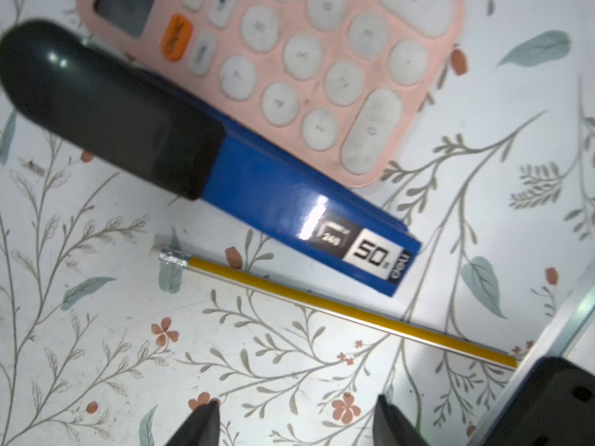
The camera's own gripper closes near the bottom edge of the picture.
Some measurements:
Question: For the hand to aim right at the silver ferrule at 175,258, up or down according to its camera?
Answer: Looks like up.

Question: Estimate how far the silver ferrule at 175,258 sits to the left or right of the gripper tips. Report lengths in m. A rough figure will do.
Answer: Maybe 0.06 metres to the left.

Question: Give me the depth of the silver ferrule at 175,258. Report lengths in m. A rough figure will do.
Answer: Somewhere near 0.15 metres.

